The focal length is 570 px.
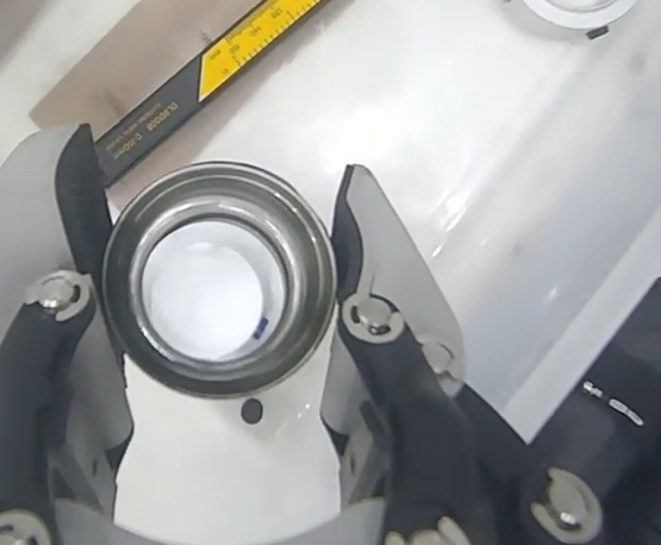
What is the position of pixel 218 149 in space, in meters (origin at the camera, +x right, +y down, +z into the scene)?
(-0.040, -0.044, 0.203)

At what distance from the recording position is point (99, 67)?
197 mm

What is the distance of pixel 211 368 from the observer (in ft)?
0.36

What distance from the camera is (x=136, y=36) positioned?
197mm

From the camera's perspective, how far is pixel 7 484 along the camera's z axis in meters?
0.07

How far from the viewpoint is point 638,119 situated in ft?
0.69

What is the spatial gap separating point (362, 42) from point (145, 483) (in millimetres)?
179

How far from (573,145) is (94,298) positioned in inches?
7.07

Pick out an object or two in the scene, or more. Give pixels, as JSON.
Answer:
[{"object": "steel ring bearing", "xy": [218, 274]}]

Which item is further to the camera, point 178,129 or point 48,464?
point 178,129

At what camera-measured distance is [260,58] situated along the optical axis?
198mm

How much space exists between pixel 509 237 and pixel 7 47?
0.651 feet

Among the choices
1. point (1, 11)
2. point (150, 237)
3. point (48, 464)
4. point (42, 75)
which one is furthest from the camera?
point (42, 75)

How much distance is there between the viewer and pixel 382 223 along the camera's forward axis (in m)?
0.12

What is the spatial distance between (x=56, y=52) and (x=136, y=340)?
146 mm

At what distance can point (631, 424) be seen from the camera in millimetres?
728

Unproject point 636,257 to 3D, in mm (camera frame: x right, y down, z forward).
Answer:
(60, -4, 124)

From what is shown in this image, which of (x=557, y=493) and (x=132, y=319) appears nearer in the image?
(x=557, y=493)
